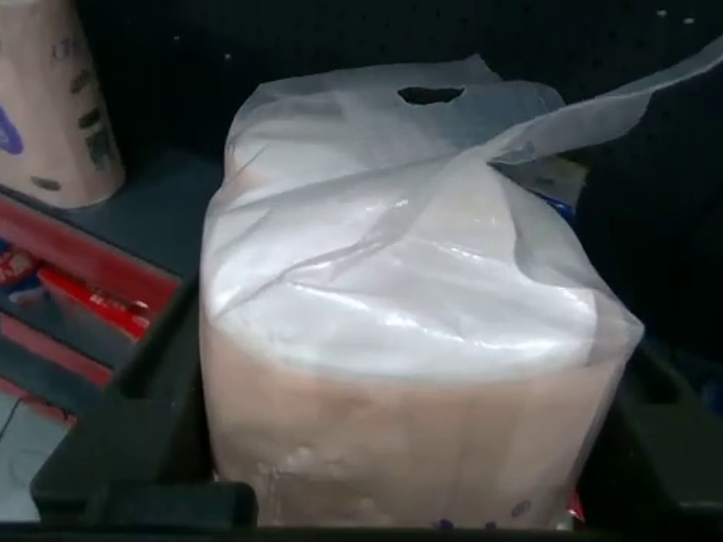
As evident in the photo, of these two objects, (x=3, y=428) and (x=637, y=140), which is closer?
(x=637, y=140)

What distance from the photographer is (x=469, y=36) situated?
47.7cm

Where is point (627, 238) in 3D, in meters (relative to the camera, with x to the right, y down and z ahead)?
(0.286, -0.035, 0.542)

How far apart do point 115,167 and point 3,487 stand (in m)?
1.061

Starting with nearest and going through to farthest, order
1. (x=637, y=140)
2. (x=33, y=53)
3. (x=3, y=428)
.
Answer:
(x=33, y=53), (x=637, y=140), (x=3, y=428)

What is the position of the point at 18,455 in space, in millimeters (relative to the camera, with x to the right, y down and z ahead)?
(-814, 439, 1133)

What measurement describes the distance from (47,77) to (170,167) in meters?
0.157

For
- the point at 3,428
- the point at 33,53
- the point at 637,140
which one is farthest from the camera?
the point at 3,428

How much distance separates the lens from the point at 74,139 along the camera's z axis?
0.400 meters

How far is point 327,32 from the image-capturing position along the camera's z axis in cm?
53.3

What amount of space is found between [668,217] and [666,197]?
24 millimetres

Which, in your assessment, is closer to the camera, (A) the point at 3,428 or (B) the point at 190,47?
(B) the point at 190,47

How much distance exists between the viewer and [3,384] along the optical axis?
1156 mm

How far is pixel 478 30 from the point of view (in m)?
0.470

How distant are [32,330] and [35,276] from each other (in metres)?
0.093

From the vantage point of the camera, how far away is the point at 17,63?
1.116ft

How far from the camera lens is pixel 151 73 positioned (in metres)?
0.602

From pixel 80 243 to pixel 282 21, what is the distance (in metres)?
0.323

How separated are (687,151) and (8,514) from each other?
1.407 m

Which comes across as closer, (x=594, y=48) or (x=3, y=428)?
(x=594, y=48)

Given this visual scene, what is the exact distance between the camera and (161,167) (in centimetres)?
50.1

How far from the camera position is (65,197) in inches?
17.29

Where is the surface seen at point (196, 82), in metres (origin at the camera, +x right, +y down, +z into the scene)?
(-0.202, -0.231, 0.595)
